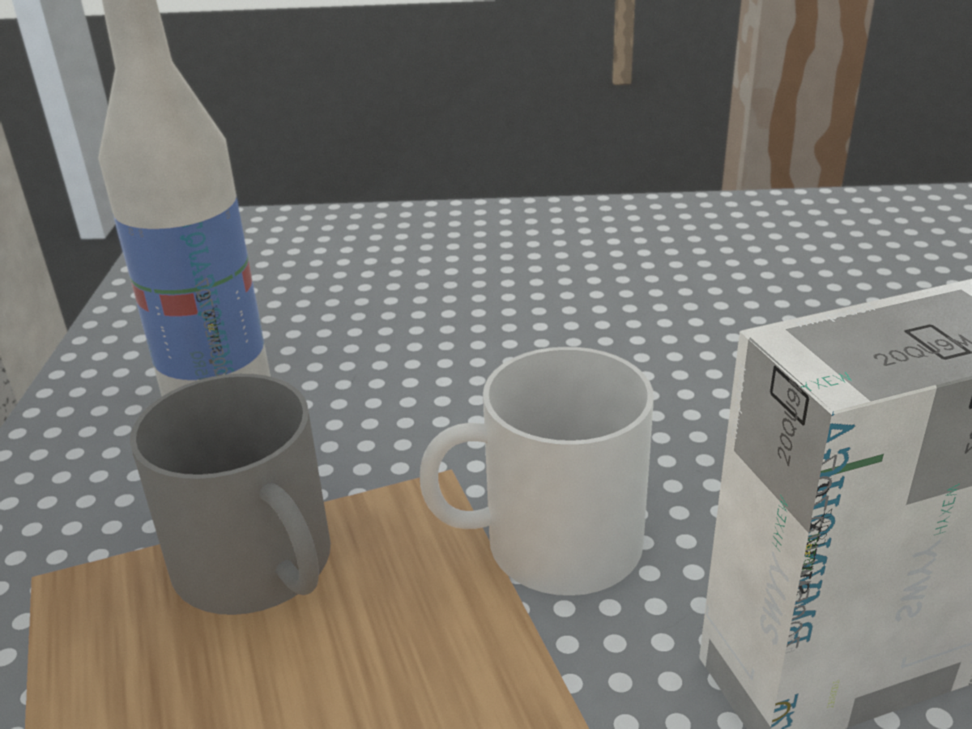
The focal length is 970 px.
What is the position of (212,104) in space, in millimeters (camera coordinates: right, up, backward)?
(-965, 916, -3441)

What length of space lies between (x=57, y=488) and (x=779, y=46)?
1587mm

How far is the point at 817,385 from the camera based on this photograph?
350mm

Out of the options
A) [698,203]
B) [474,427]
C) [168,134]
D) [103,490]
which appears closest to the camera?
[474,427]

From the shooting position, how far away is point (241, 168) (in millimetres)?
2926

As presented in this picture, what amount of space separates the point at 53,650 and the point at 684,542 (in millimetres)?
346

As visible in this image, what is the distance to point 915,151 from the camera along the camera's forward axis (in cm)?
284.1

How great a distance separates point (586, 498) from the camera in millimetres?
490

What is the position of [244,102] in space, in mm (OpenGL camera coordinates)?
(-856, 927, -3451)

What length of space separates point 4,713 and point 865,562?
40.7 centimetres

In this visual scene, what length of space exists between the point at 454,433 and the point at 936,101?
3.204 m

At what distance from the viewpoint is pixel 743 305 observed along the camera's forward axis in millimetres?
781

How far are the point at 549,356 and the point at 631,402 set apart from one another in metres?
0.052

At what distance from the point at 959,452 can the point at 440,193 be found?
2412mm

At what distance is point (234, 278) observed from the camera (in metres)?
0.627

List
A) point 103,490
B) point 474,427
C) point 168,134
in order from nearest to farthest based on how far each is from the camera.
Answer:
point 474,427 → point 168,134 → point 103,490

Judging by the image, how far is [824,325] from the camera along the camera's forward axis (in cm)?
38.4

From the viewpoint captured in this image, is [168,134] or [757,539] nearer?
[757,539]

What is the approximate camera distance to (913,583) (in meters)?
0.408

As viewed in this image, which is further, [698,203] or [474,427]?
[698,203]

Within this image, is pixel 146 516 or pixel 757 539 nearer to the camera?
pixel 757 539

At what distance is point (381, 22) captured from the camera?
4.330m

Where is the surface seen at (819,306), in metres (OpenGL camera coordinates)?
(0.265, 0.046, -0.775)
